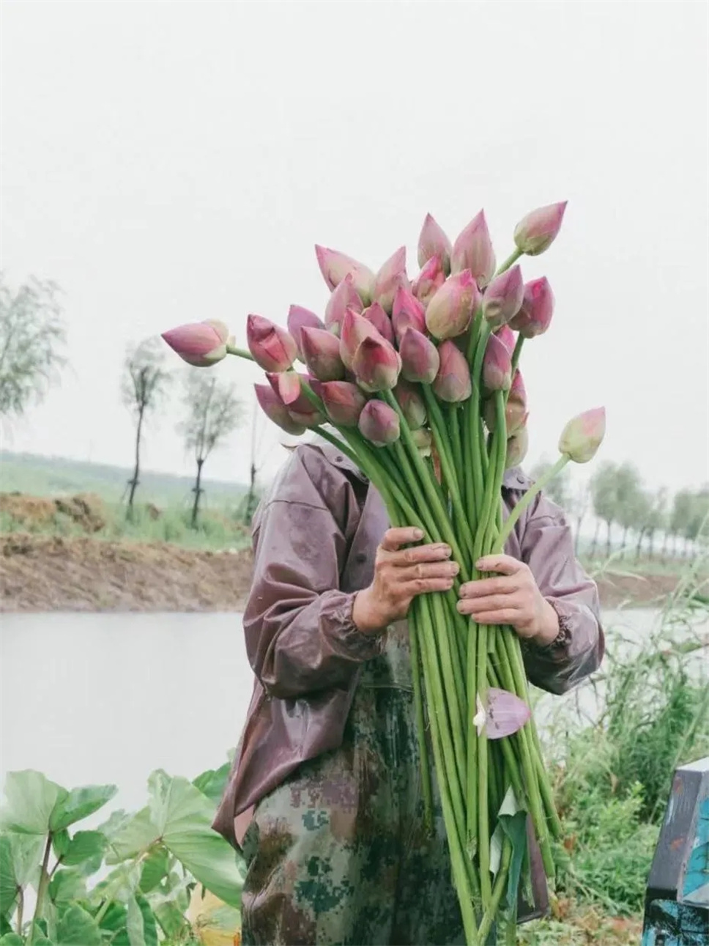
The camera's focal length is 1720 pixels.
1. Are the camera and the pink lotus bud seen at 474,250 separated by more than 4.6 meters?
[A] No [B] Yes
[A]
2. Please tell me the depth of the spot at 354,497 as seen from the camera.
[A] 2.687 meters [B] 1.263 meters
[A]
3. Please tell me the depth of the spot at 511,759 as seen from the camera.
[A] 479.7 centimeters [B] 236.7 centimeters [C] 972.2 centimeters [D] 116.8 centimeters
[B]
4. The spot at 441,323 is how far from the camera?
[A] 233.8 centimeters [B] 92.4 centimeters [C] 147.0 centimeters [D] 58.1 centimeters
[A]
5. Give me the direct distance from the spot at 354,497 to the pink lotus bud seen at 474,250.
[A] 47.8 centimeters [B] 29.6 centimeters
[A]
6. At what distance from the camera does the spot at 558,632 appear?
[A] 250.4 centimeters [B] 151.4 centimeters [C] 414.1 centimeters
[A]
